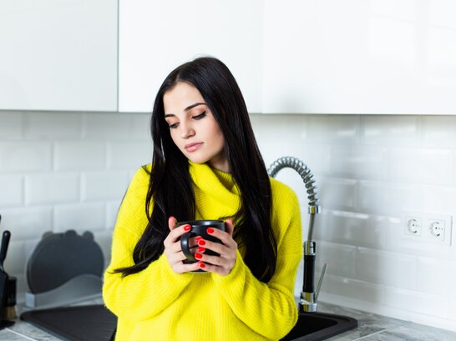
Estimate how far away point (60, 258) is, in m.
2.094
